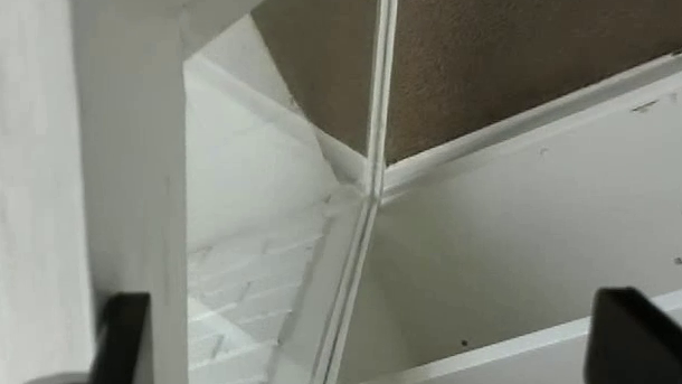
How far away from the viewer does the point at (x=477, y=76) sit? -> 4.2 feet
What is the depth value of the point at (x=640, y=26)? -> 4.0 feet
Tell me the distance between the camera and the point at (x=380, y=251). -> 4.4 feet
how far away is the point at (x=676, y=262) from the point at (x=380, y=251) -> 1.4 feet
